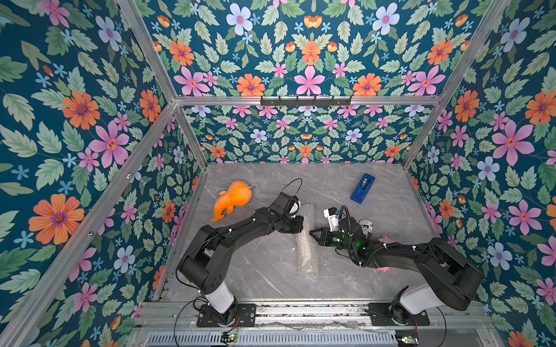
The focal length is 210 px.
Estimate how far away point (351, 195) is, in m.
1.084
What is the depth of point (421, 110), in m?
1.009
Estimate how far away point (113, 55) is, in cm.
66.3
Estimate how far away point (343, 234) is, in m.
0.697
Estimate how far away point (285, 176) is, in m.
1.179
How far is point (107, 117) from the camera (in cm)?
64.0
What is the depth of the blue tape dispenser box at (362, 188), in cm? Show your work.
Actual size ≈ 16.5 cm
Endpoints: (355, 201), (370, 174)
Size in pixels = √((370 − 355)² + (201 − 174)²) = 31 px
Depth = focal length × actual size ÷ size in pixels = 210 × 16.5 ÷ 31 = 111.8 cm
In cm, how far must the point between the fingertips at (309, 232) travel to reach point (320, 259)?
13.0
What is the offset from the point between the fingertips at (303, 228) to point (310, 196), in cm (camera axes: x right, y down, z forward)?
4.8, -12.4, 20.5
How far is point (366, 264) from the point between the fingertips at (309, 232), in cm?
26.1
